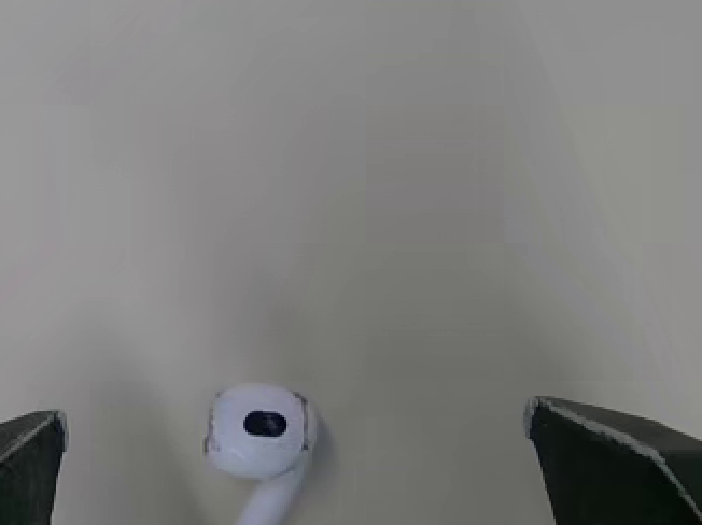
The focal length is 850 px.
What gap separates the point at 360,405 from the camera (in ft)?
0.427

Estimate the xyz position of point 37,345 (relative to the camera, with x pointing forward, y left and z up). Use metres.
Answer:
(0.123, 0.048, -0.012)

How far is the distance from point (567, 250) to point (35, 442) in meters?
0.085

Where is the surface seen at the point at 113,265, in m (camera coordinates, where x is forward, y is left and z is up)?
(0.125, 0.036, 0.000)

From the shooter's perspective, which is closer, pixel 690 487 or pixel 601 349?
pixel 690 487

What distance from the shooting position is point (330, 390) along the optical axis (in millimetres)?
130

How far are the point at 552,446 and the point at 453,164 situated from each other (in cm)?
4.7

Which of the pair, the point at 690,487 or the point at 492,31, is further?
the point at 492,31

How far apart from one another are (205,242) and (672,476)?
7.5cm

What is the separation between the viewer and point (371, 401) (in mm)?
130

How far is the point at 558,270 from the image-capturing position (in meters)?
0.135

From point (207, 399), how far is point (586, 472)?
0.194 ft

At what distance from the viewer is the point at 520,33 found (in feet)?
0.439

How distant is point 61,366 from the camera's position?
4.86 inches

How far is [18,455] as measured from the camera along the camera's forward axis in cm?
8.0

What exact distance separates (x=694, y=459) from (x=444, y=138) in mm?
67

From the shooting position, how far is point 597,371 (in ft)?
0.443

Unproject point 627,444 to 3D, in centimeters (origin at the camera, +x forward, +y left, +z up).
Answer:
(8.3, -2.6, -1.7)

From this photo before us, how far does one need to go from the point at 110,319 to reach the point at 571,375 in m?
0.071

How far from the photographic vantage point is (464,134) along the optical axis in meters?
0.133
